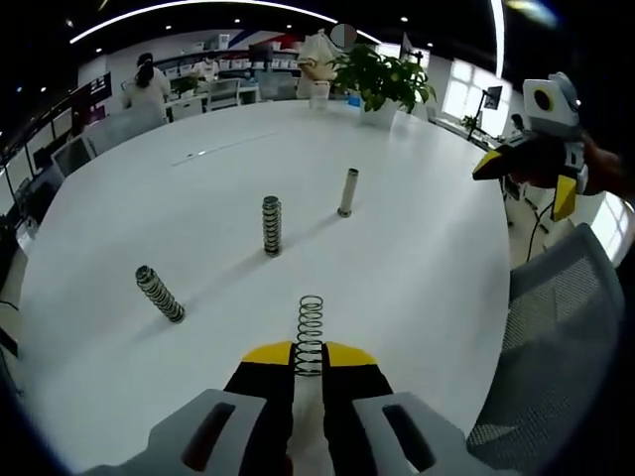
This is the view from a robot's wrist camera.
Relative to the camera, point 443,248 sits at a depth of 22.7 centimetres.
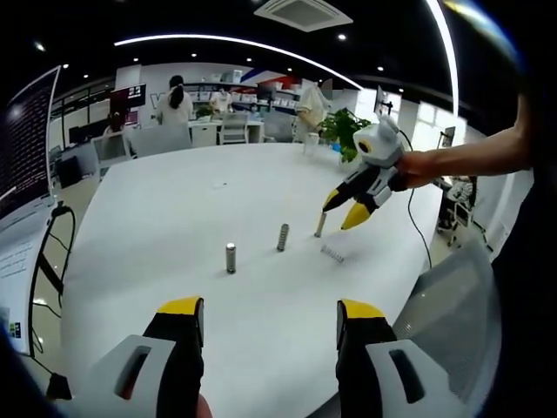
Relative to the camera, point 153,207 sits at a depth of 42.1 centimetres.
